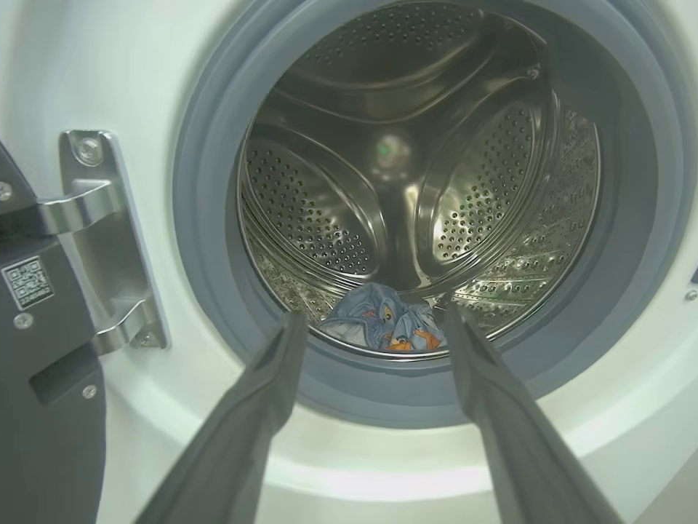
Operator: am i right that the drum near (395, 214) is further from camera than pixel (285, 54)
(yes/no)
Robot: Yes.
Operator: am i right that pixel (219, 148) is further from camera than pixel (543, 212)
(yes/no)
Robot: No.
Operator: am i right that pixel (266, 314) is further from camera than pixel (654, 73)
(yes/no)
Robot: Yes.
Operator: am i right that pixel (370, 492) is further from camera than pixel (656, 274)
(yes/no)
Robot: Yes.
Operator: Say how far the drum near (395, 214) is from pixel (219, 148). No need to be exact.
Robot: 388 millimetres.
